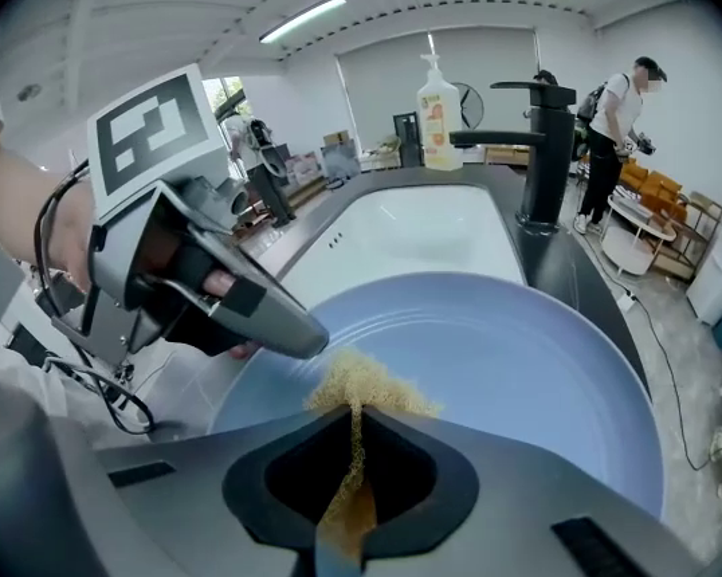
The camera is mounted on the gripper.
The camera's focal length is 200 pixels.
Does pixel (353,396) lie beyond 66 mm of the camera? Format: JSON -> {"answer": true}
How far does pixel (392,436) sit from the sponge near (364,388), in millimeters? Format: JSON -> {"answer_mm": 44}
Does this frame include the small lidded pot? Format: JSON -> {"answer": false}
